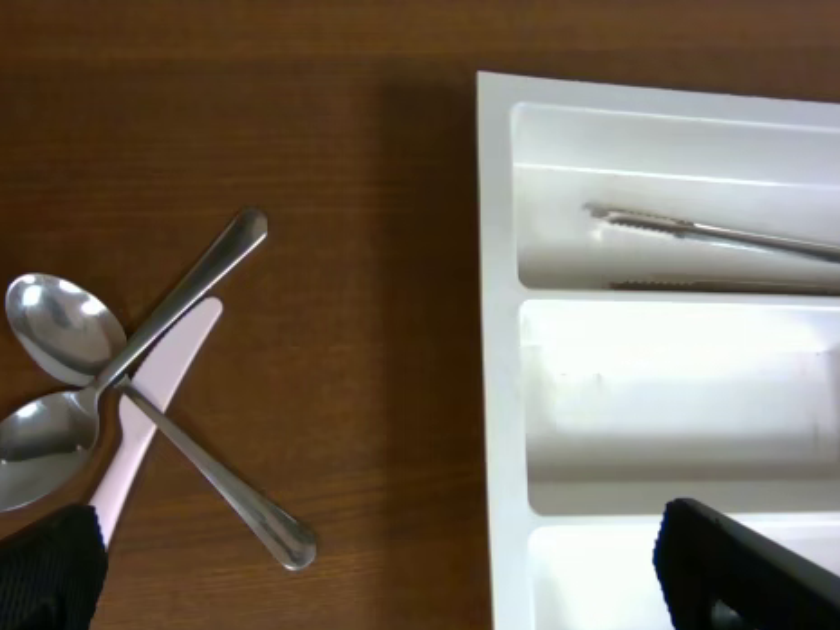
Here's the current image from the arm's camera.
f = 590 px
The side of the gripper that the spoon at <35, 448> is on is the left.
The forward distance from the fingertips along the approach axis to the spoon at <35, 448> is 0.145 m.
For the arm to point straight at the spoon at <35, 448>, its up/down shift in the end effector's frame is 0.096 m down.
